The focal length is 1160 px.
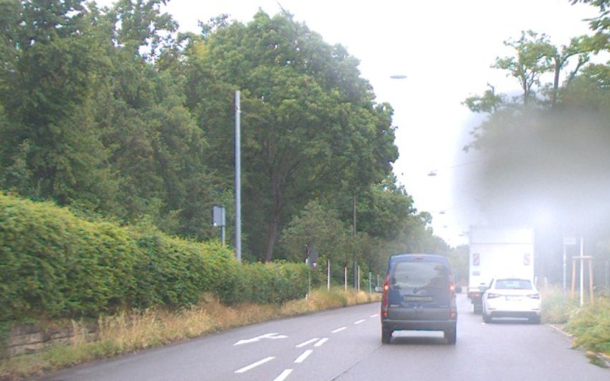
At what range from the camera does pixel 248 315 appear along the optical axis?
36408 millimetres

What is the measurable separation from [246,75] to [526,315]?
4797 centimetres

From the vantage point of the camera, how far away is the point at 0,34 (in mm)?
39890

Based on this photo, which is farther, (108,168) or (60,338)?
(108,168)

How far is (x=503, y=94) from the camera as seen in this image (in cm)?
7093

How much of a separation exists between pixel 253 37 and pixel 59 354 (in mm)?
61891

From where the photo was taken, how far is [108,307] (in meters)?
25.0

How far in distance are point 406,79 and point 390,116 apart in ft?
157

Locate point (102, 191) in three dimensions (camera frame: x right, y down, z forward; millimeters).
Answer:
(-7062, 66, 42004)

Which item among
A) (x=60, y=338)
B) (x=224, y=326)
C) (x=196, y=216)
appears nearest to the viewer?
(x=60, y=338)

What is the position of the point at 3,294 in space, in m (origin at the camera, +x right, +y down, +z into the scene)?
(-4.46, 1.49, 17.88)

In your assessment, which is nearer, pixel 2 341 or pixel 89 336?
pixel 2 341

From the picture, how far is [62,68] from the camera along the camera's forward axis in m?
41.1

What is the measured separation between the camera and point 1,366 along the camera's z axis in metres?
17.5

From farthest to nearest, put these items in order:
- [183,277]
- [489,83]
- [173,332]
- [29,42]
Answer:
[489,83] → [29,42] → [183,277] → [173,332]

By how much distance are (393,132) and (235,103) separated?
1135 cm

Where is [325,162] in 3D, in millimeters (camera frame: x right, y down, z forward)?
(1316, -1643, 74047)

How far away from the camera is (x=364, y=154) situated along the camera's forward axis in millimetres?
75523

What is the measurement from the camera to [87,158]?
40.2 meters

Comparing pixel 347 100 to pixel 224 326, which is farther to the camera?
pixel 347 100

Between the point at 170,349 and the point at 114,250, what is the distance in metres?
2.26

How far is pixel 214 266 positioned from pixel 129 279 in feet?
23.7

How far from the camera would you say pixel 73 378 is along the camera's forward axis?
694 inches
